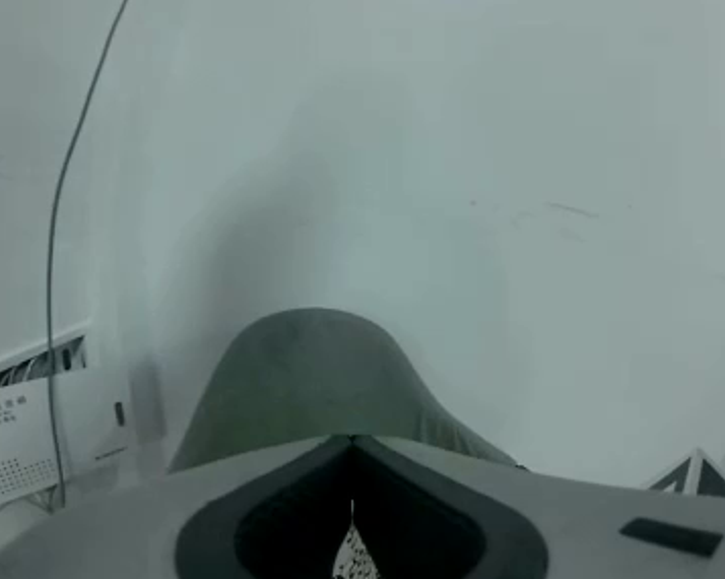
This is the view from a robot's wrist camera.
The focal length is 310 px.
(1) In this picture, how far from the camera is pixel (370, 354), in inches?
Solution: 18.3
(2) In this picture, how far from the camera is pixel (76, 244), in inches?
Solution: 15.4
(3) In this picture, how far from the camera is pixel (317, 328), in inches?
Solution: 17.3
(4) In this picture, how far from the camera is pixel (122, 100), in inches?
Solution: 15.9
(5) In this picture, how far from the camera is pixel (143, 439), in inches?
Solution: 21.5
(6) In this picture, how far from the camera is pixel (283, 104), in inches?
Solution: 18.7
